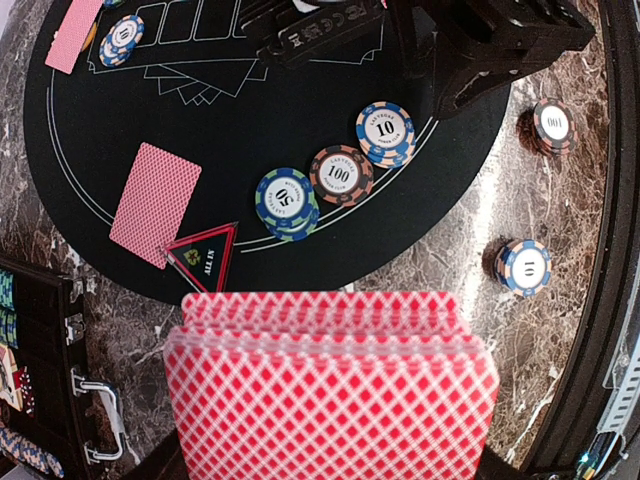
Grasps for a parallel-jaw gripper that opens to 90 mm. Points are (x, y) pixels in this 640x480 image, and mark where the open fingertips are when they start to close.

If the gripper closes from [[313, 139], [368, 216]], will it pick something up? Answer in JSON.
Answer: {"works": true}

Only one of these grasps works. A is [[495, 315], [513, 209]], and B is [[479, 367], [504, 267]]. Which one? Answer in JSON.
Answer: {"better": "A", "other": "finger_hits_object"}

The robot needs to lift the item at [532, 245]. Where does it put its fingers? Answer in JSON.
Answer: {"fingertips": [[504, 303], [528, 226]]}

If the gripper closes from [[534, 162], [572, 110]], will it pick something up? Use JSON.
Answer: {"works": true}

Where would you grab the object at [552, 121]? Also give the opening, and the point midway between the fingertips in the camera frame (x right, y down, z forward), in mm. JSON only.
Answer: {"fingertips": [[531, 89], [564, 168]], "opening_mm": 67, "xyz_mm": [185, -88, 213]}

